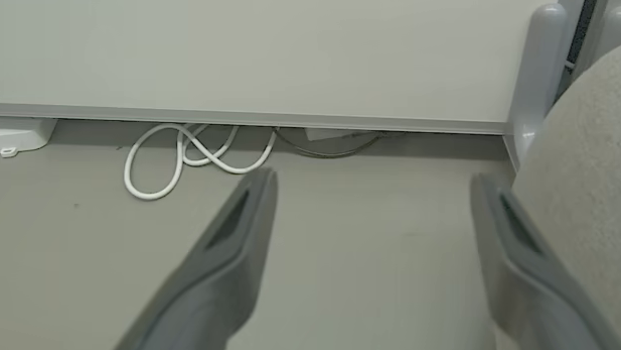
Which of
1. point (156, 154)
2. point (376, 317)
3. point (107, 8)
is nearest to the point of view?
point (376, 317)

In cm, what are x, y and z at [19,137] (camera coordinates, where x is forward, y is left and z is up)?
(74.0, 40.6, 5.3)

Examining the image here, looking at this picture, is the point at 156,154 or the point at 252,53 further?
the point at 156,154

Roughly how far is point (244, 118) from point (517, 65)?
0.35 m

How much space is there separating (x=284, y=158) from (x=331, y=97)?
128 millimetres

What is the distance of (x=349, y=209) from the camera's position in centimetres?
62.5

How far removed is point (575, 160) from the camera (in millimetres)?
242

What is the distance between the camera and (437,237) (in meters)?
0.58

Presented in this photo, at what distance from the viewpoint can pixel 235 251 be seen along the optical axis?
0.09 meters

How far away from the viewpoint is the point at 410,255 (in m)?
0.56

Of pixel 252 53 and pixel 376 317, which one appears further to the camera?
pixel 252 53

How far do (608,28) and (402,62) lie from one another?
23.7 centimetres

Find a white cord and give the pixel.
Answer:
(190,154)

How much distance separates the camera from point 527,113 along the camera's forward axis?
23.13 inches

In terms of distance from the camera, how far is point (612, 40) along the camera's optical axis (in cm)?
51.3

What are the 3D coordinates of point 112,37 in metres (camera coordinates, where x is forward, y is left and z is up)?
(0.613, 0.234, 0.163)

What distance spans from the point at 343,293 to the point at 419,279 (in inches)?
3.33

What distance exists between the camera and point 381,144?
71.9 centimetres
